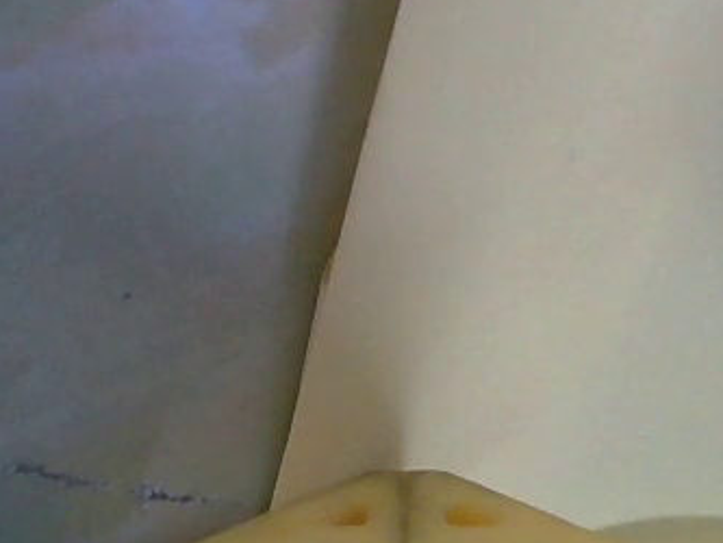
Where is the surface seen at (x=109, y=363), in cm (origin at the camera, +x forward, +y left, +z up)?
(6.7, 1.9, -0.7)

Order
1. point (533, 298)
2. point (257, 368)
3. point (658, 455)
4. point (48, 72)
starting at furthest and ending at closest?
1. point (658, 455)
2. point (533, 298)
3. point (257, 368)
4. point (48, 72)

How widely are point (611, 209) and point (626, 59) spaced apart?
19 millimetres

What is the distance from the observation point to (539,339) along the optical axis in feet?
0.34

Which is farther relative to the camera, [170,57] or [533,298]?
[533,298]

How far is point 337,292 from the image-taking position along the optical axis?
8.0cm

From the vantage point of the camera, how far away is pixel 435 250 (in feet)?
0.28

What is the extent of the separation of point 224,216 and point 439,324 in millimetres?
30

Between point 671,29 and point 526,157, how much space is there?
1.14 inches

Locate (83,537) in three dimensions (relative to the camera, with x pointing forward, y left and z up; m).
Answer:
(0.071, 0.022, -0.021)

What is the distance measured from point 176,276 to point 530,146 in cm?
4.3

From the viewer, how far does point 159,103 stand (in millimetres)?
62

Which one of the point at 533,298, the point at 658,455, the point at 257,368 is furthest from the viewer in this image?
the point at 658,455

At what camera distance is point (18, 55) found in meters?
0.05

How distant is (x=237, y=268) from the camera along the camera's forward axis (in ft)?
0.24

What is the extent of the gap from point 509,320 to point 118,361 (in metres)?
0.05

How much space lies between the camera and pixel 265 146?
6.9 cm

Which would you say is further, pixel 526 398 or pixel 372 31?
pixel 526 398

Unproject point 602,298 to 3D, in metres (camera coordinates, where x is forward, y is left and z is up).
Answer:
(0.109, -0.031, -0.003)

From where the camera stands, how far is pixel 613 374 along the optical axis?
11.5 cm

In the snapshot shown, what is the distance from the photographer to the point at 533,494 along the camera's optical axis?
0.364ft

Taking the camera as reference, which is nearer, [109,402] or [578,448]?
[109,402]

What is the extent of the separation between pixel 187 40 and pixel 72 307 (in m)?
0.02
